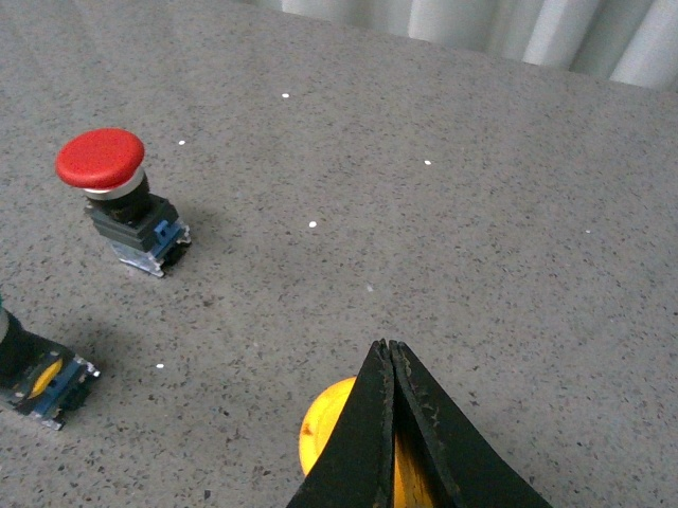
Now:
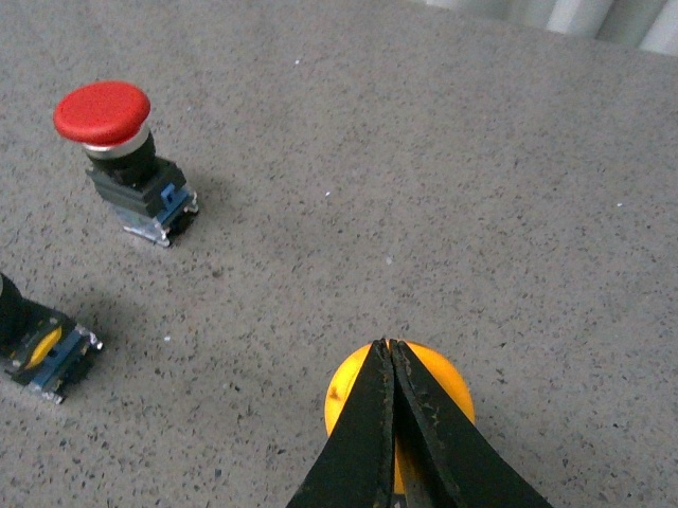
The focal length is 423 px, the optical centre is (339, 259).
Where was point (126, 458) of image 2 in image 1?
[121, 482]
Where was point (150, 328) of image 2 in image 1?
[145, 356]
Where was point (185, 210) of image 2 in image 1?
[178, 242]
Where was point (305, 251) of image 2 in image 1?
[291, 280]
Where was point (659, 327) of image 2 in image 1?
[622, 349]
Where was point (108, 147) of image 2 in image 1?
[106, 190]
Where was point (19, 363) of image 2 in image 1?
[22, 394]
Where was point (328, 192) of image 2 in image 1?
[314, 222]
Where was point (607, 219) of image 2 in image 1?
[576, 246]
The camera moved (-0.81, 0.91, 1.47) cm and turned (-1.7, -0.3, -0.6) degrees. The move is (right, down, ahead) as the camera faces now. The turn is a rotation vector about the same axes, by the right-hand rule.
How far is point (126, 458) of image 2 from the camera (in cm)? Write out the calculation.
Same point in image 1: (121, 482)
Lens distortion: small
Without the rotation = (121, 482) rotated by (1.7, 0.3, 0.6) degrees = (125, 463)
Parallax in y = 463 - 458 = 5 px, too small to triangulate
Estimated depth ~ 17.1 cm
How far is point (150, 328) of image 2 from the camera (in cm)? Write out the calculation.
Same point in image 1: (145, 356)
Lens distortion: small
Without the rotation = (145, 356) rotated by (1.7, 0.3, 0.6) degrees = (148, 341)
Parallax in y = 341 - 328 = 13 px
Pixels from centre = 341 - 259 = 82 px
Depth = (focal length * move down - pixels from centre * move ahead) / parallax = (423 * 0.91 - 82 * 1.47) / 13 = (384.93 - 120.54) / 13 = 264.39 / 13 = 20.3 cm
